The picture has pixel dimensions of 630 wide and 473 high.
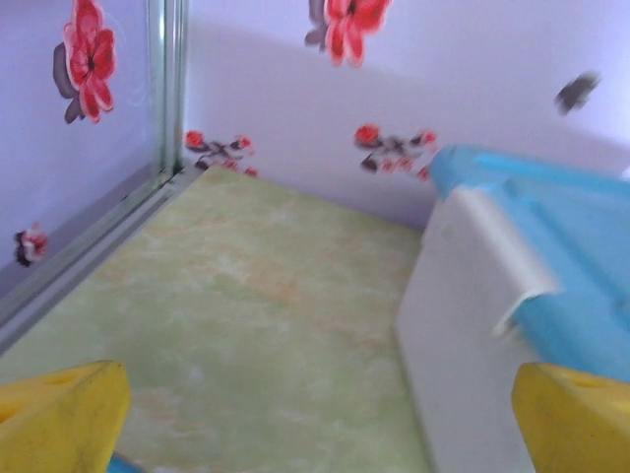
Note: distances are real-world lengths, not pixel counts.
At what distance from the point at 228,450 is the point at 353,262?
249 mm

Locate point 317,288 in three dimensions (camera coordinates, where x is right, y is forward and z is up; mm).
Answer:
(3, 408, -55)

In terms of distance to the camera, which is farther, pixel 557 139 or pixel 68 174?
pixel 557 139

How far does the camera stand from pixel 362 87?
1.529 feet

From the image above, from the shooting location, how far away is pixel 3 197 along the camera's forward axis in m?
0.329

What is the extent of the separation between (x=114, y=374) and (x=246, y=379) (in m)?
0.233

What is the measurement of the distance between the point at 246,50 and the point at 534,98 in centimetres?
34.2

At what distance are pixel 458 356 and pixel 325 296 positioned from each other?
16.8cm

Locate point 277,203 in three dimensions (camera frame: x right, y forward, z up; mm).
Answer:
(-51, 516, 44)

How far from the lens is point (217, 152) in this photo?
556 mm

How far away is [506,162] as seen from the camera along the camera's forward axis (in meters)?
0.296

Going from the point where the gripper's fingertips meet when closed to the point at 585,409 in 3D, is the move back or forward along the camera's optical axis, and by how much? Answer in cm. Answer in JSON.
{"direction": "back", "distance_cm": 2.5}

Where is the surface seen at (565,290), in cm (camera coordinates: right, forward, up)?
(12.0, 18.4, -2.6)

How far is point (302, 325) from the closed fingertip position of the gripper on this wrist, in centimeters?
27.4

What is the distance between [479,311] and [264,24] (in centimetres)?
40.2

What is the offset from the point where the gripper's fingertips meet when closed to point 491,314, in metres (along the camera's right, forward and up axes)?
(0.089, 0.102, -0.010)

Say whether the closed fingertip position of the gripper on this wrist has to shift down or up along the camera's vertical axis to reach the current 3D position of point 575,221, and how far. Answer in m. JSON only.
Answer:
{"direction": "up", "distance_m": 0.040}

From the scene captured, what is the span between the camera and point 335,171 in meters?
0.533

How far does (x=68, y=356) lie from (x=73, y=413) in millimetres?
259

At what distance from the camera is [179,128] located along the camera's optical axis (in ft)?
1.777

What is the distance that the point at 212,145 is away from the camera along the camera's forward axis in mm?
550

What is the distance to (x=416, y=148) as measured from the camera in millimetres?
493

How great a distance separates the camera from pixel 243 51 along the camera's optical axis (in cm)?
47.3

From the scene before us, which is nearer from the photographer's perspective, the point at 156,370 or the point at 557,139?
the point at 156,370

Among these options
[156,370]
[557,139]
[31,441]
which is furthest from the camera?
[557,139]

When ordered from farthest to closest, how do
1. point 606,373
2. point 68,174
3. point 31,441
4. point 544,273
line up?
point 68,174 → point 544,273 → point 606,373 → point 31,441

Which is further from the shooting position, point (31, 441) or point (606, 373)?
point (606, 373)
